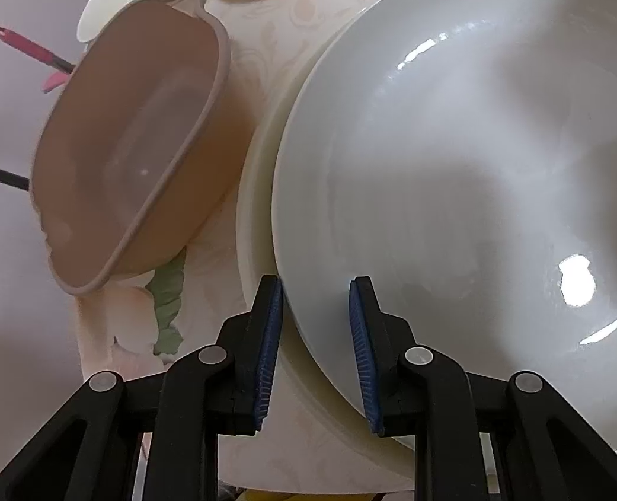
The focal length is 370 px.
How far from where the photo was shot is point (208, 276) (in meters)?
0.195

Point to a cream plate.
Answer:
(258, 212)

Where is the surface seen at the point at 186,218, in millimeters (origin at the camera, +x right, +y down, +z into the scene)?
(-64, -16, 182)

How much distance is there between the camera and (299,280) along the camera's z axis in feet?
0.436

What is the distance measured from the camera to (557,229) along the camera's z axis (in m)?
0.140

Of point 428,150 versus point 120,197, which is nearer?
point 428,150

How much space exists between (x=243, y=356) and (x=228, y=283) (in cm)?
10.9

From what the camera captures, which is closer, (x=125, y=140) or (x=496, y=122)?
(x=496, y=122)

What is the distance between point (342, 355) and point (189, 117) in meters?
0.179

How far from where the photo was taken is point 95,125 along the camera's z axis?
230 millimetres

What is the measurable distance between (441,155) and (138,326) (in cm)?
20.3

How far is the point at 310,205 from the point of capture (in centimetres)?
14.0

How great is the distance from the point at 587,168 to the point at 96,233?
0.299m

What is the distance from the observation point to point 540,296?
138 mm

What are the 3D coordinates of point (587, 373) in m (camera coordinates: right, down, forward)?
(0.116, 0.057, 0.115)

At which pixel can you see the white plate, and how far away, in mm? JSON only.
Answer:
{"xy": [513, 200], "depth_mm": 149}

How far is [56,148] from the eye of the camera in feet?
0.706

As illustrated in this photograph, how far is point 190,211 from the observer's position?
18.2 cm

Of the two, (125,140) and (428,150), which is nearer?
(428,150)
